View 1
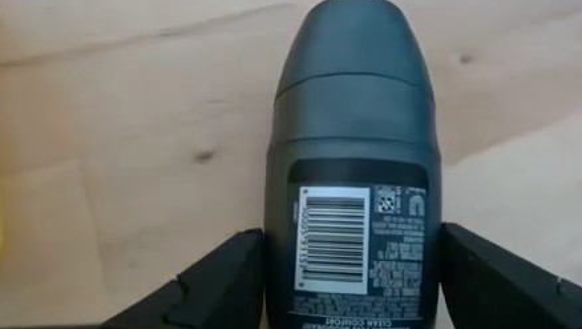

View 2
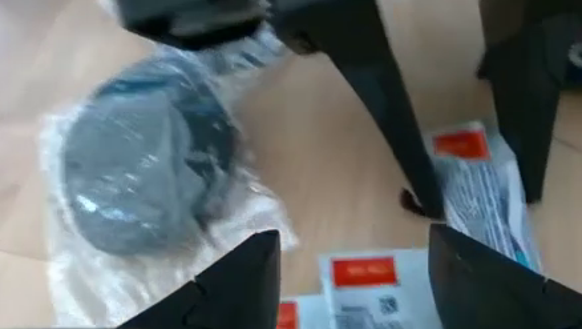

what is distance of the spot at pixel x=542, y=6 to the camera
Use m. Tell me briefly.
The spot at pixel x=542, y=6 sits about 0.116 m away.
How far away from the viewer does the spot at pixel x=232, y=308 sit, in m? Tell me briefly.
Somewhere near 0.066 m.
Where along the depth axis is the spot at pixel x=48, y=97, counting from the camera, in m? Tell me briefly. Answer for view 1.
Maybe 0.131 m.
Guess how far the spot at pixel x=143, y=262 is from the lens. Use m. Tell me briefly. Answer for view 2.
Somewhere near 0.165 m.
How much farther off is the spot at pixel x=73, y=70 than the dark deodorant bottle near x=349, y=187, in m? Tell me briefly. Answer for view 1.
Around 0.047 m deeper.
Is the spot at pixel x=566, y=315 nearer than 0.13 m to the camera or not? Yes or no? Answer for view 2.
yes
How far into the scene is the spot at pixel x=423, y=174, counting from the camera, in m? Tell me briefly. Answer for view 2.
Close to 0.133 m.
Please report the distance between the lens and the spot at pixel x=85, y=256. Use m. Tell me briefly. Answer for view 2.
Around 0.175 m.
